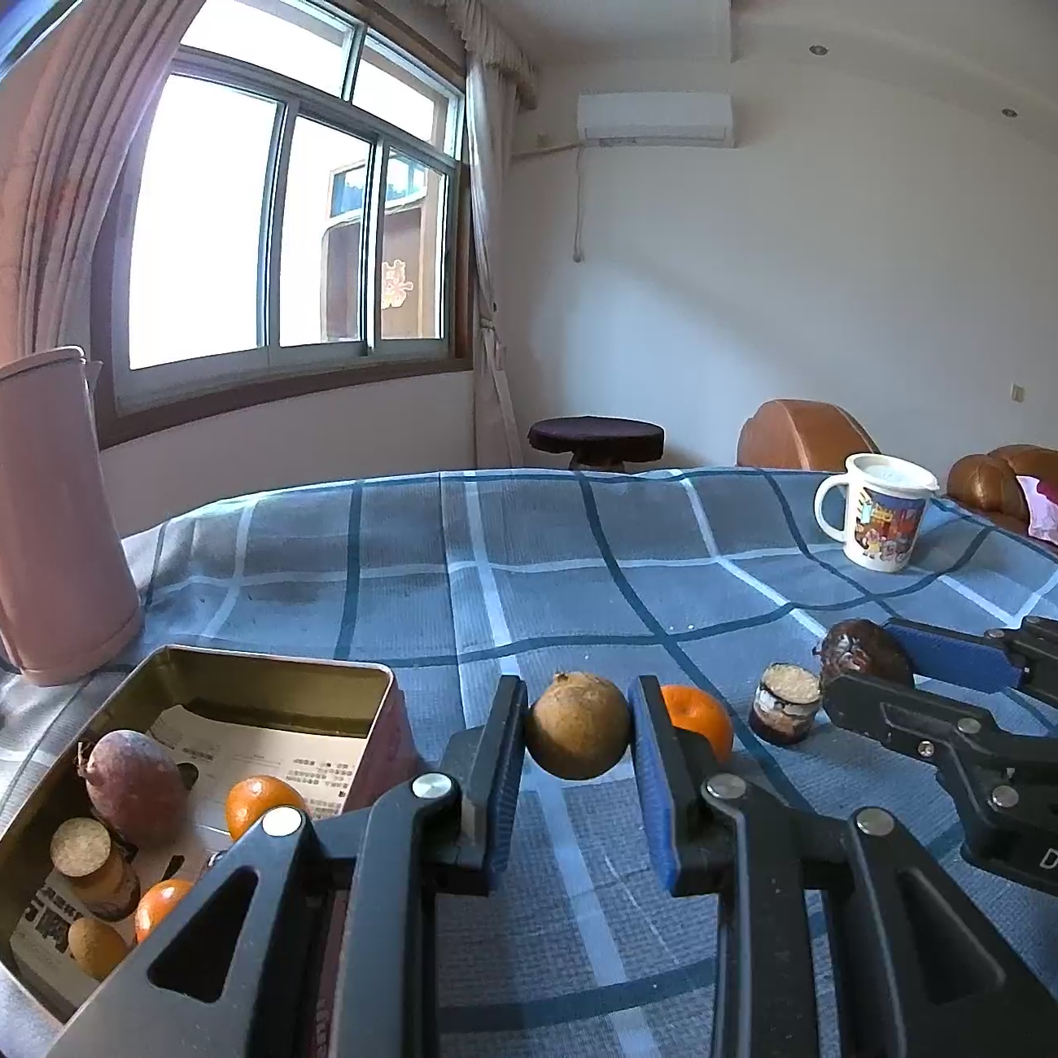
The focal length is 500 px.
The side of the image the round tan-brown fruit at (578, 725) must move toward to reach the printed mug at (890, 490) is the right.
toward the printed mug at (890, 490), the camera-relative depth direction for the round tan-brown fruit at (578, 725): farther
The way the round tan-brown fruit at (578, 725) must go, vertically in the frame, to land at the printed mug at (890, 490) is up.
